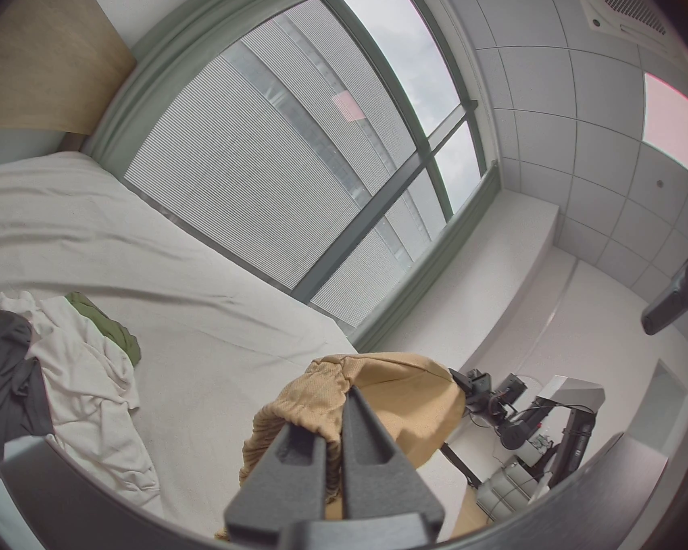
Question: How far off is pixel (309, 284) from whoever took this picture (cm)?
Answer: ~153 cm

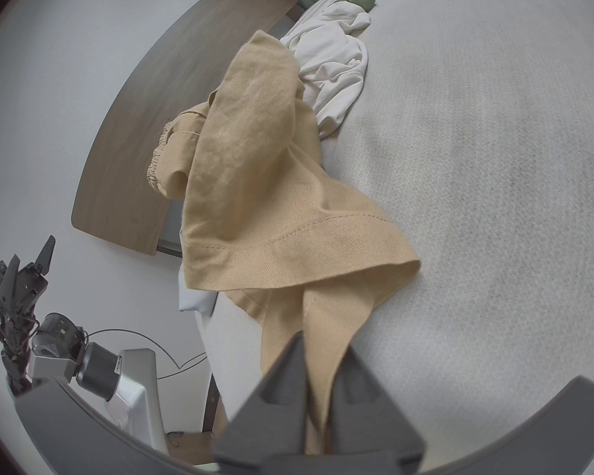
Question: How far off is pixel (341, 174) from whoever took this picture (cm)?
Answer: ~12 cm

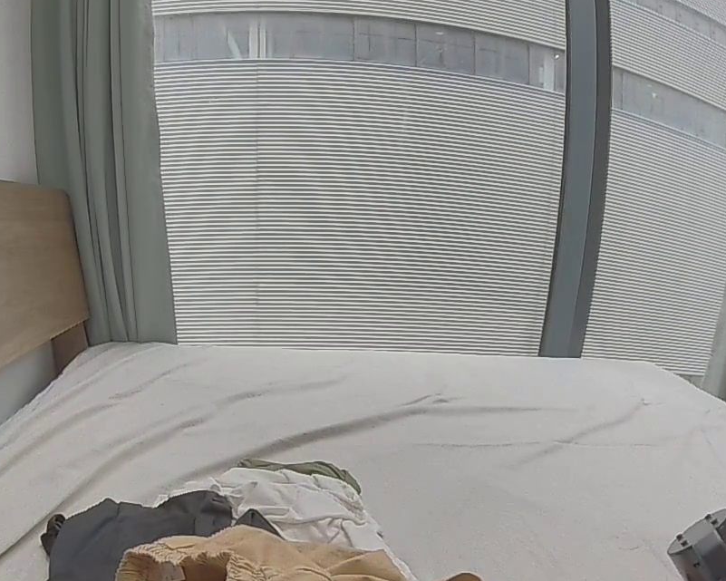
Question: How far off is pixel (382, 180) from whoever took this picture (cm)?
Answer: ~156 cm

